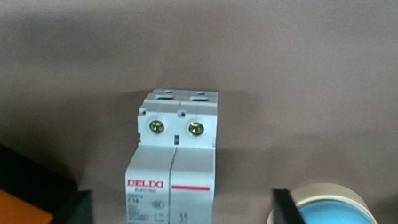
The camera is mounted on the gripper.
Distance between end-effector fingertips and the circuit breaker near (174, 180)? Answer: 35 millimeters
